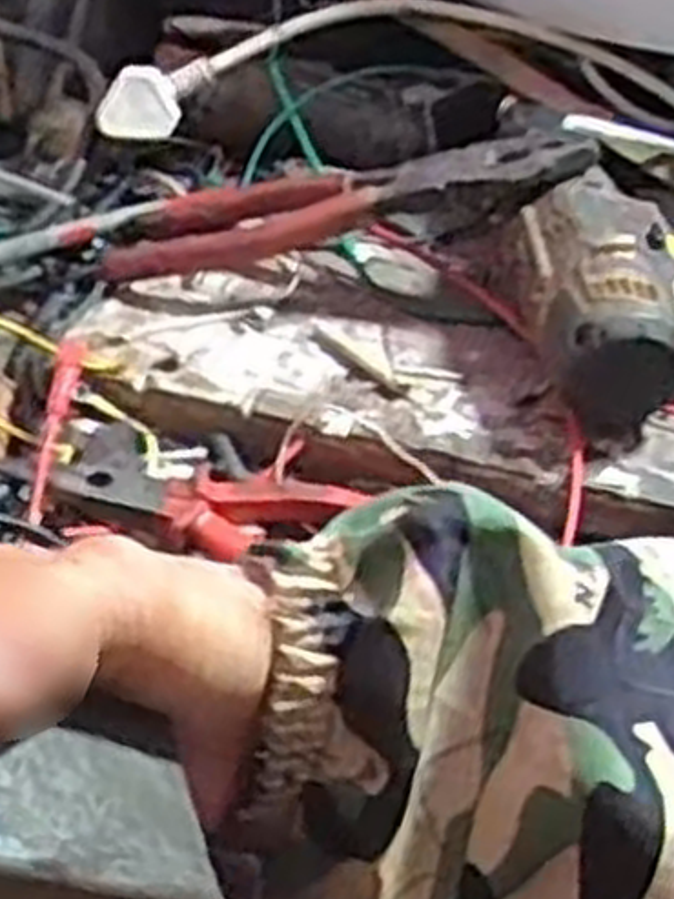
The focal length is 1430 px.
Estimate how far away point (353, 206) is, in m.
0.57
